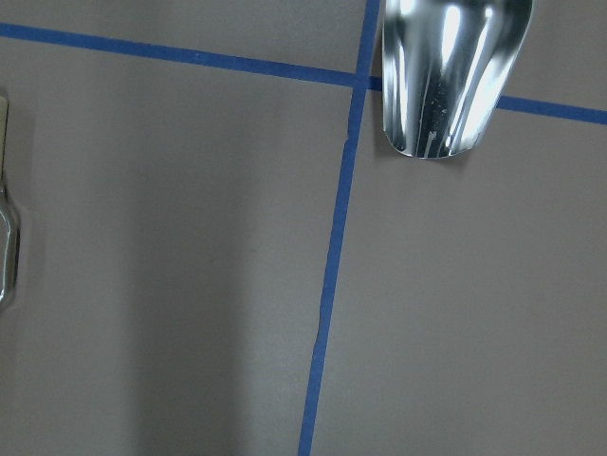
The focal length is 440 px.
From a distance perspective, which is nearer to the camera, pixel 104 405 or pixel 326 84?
pixel 326 84

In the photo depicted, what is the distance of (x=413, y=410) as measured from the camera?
13.73 inches

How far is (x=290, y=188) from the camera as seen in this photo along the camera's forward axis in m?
0.332

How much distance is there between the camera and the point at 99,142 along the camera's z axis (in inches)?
12.93

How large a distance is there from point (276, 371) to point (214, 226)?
0.124 meters

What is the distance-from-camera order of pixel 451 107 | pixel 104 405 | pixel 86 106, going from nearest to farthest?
pixel 451 107 < pixel 86 106 < pixel 104 405

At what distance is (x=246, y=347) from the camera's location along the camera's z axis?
1.129ft

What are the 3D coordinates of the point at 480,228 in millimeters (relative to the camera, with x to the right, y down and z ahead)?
(134, 1, 334)

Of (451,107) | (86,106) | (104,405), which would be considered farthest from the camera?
(104,405)

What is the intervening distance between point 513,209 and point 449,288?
7.7cm

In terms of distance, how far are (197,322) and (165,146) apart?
0.449ft

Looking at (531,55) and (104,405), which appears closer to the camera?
(531,55)

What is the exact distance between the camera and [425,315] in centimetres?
34.1

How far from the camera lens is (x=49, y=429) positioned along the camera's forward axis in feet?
1.152

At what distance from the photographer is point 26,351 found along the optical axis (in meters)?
0.345

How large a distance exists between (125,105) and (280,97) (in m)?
0.115

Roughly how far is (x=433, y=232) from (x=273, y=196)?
0.410 feet

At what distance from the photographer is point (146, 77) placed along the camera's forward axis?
12.75 inches

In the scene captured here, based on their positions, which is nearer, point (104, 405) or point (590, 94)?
point (590, 94)

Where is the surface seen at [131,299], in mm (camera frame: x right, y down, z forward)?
(-135, 57, 341)

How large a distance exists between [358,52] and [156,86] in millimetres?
151

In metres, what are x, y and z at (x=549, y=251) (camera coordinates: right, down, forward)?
(0.188, 0.019, 0.336)

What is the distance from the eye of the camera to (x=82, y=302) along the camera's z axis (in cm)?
34.1
